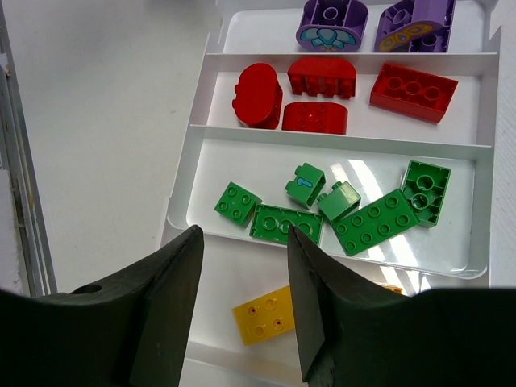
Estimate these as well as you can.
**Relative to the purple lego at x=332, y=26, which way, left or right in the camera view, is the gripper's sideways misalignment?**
Left.

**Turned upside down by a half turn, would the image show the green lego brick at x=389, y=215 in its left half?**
Yes.

